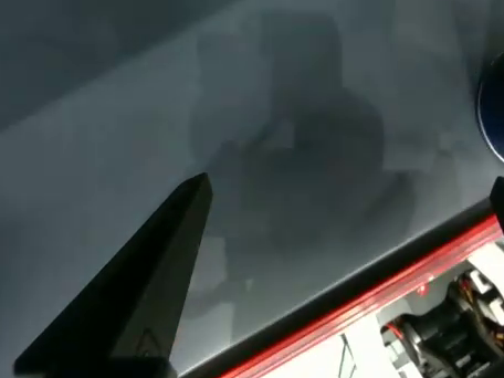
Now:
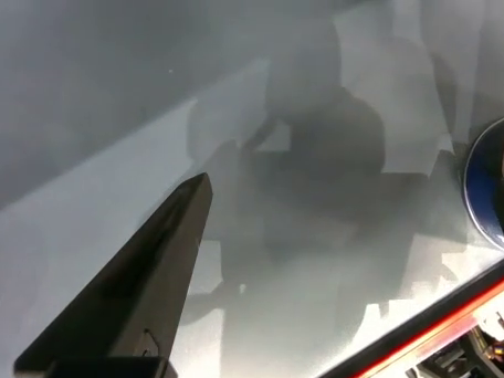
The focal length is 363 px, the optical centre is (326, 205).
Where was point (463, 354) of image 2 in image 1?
[466, 337]
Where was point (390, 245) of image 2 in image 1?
[429, 158]
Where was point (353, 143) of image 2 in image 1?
[396, 57]
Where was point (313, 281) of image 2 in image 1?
[353, 189]
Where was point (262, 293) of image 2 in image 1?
[303, 199]
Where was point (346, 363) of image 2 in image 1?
[382, 270]
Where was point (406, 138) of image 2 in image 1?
[447, 55]
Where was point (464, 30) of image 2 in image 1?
out of view
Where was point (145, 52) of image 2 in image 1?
out of view
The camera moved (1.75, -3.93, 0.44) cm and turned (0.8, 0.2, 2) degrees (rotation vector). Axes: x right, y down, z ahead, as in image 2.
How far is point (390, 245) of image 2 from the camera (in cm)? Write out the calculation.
Same point in image 1: (429, 158)
Lens distortion: small
Corrected for the turn = (429, 158) rotated by (-0.8, -0.2, -2) degrees = (426, 160)
Shift in y = 160 - 245 = -85 px
Pixels from centre = 160 - 205 = -45 px
Depth = (focal length × move down - pixels from centre × move ahead) / shift = (363 × (-3.93) - (-45) × 0.44) / (-85) = (-1426.59 - (-19.8)) / (-85) = -1406.79 / (-85) = 16.6 cm
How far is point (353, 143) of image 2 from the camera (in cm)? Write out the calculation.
Same point in image 1: (396, 57)
Lens distortion: small
Corrected for the turn = (396, 57) rotated by (-0.8, -0.2, -2) degrees = (389, 61)
Shift in y = 61 - 143 = -82 px
Pixels from centre = 61 - 205 = -144 px
Depth = (focal length × move down - pixels from centre × move ahead) / shift = (363 × (-3.93) - (-144) × 0.44) / (-82) = (-1426.59 - (-63.36)) / (-82) = -1363.23 / (-82) = 16.6 cm
